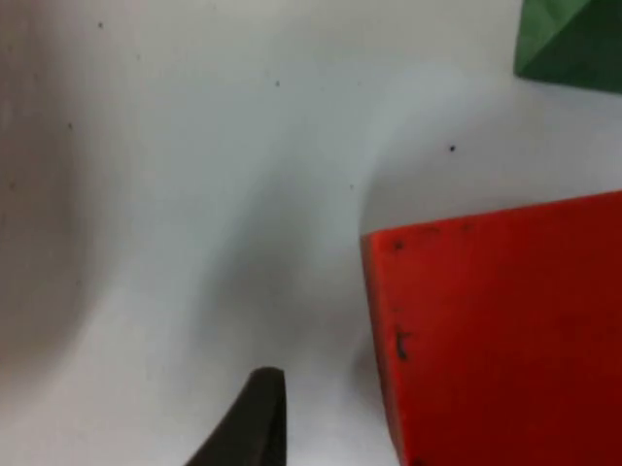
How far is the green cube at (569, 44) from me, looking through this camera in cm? 12.1 centimeters
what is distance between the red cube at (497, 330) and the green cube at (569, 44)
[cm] 6.3 centimeters
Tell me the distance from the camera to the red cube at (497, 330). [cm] 9.8 centimeters
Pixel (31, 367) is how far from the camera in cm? 15.1 centimeters
